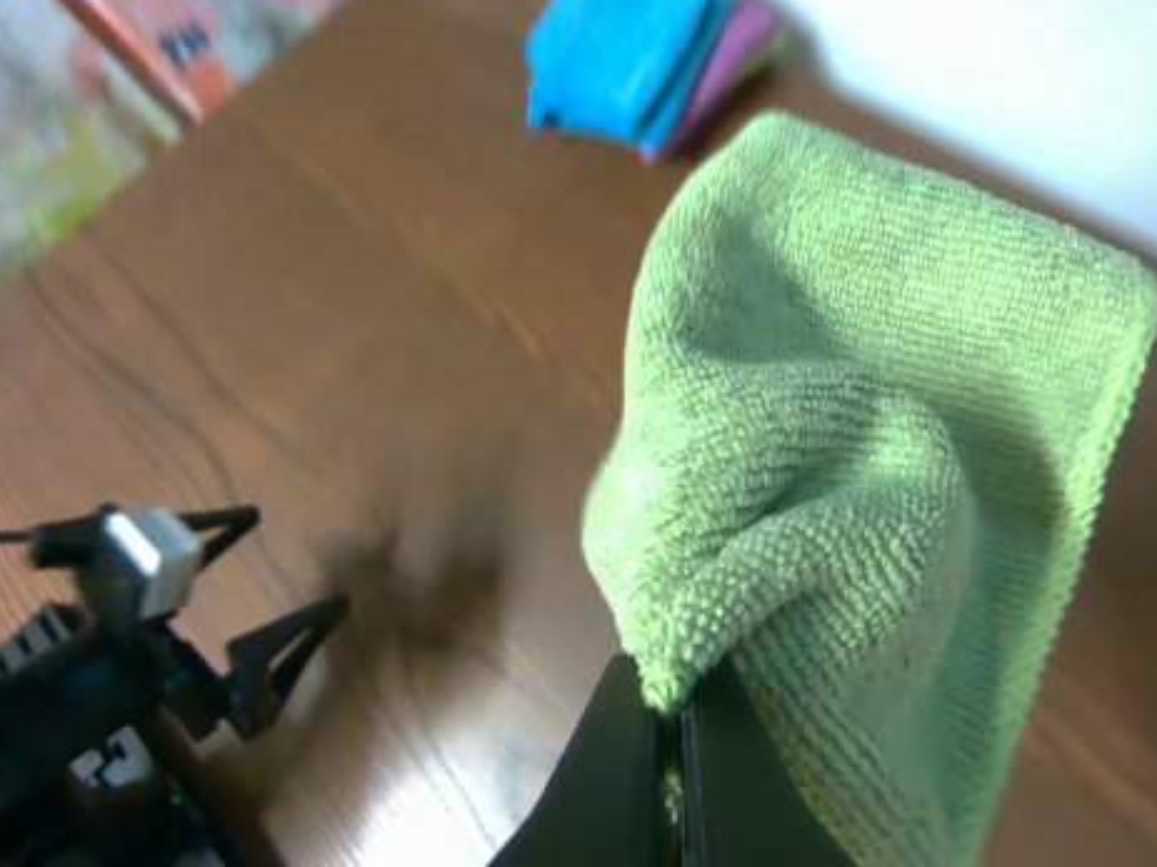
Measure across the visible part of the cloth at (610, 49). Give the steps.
Real size ≈ 14.3 cm
Endpoints: (530, 36), (700, 65)
Size in pixels = √((700 − 530)² + (65 − 36)²) = 172 px
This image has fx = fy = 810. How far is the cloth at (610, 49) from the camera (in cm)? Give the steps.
Depth = focal length × real size ÷ size in pixels = 810 × 14.3 ÷ 172 = 67.3 cm
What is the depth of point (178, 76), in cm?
103.5
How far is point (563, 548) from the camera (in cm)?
58.3
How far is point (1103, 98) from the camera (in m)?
0.560
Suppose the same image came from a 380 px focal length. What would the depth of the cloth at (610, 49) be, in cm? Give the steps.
Depth = focal length × real size ÷ size in pixels = 380 × 14.3 ÷ 172 = 31.6 cm
